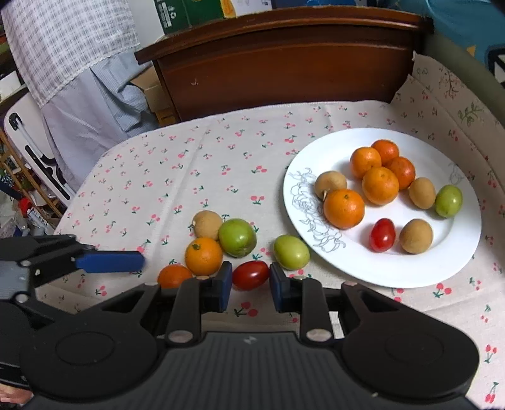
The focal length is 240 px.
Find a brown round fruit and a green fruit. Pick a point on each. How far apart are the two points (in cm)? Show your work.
Brown round fruit: pixel (328, 181), depth ≈ 19.3 cm
Green fruit: pixel (237, 235), depth ≈ 18.2 cm
Difference across the image ≈ 8.9 cm
Depth difference = 19.3 - 18.2 = 1.1 cm
Distance = √(difference across the image² + depth difference²) = √(8.9² + 1.1²) = 9.0 cm
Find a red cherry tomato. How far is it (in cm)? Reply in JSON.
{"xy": [251, 273], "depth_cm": 14.2}
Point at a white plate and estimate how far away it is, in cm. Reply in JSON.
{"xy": [393, 268], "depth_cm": 14.4}
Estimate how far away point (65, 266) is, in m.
0.131
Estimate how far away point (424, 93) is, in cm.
22.7
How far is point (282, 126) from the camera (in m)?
0.317
